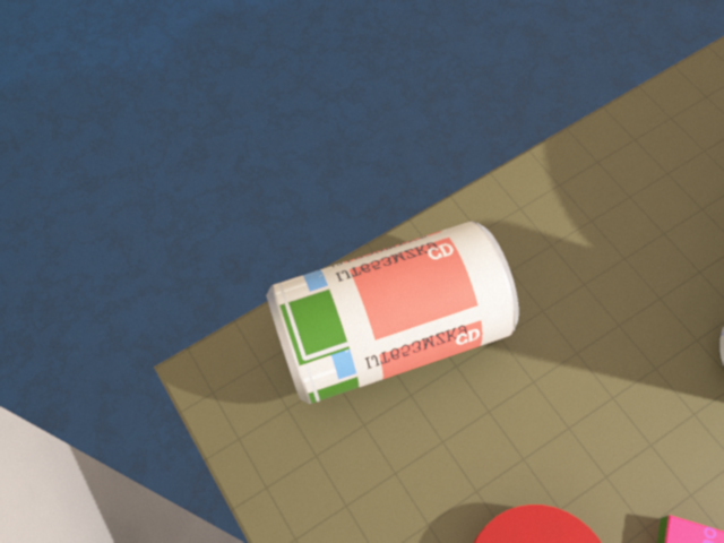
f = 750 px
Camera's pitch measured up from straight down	25°
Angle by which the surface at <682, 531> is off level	0°
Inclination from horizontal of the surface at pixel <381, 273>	17°
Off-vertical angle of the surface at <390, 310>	70°
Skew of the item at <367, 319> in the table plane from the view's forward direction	75°
